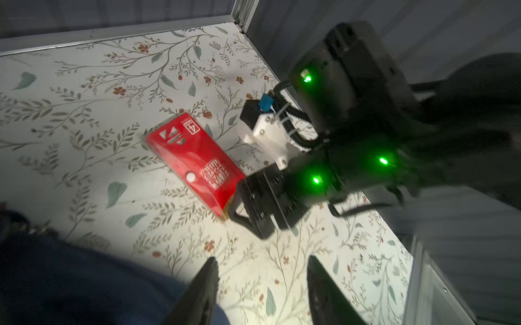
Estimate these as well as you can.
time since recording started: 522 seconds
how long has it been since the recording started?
it's been 522 seconds since the recording started.
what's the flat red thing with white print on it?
a red packet or box
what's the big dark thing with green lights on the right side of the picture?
a black robot arm with a gripper
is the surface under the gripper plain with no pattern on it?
no, it's covered in a leaf and flower pattern.
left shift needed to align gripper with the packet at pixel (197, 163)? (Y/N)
Y.
